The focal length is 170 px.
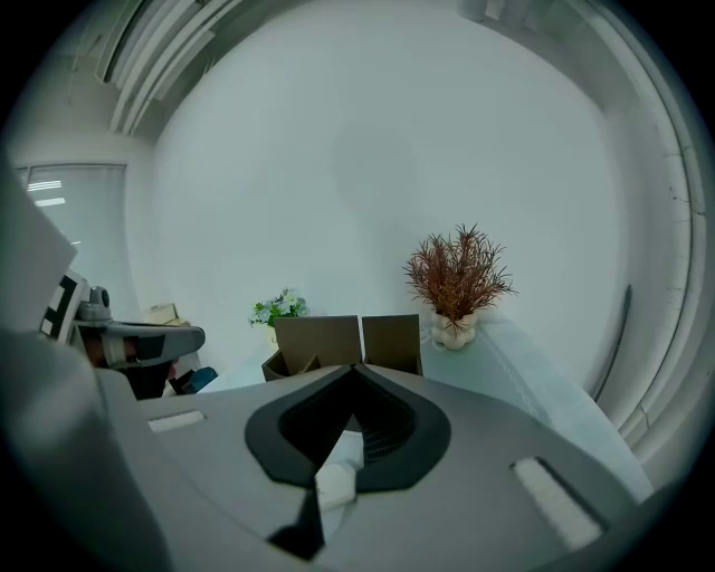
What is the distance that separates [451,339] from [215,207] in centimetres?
101.7

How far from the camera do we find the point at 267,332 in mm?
461

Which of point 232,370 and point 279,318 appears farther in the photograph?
point 232,370

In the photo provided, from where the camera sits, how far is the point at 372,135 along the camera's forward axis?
0.382 m

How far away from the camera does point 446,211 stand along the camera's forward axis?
0.383 m

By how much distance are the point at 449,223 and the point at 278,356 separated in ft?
1.600

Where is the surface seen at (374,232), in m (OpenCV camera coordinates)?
(0.048, -0.137, 0.441)

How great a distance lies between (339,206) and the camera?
450mm

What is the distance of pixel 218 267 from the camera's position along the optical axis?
25.78 inches

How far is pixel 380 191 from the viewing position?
16.30 inches

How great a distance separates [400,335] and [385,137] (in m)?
0.496

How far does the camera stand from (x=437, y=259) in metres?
0.324

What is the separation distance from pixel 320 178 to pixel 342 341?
17.88 inches

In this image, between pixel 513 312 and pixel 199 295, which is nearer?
pixel 513 312

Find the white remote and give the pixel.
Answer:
[335, 469]

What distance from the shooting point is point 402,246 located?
16.91 inches

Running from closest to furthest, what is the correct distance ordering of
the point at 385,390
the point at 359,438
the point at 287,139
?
the point at 385,390 → the point at 359,438 → the point at 287,139

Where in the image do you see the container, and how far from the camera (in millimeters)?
(346,335), 247 millimeters

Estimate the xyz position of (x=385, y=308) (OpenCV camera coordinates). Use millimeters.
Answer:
(83, 72, 473)
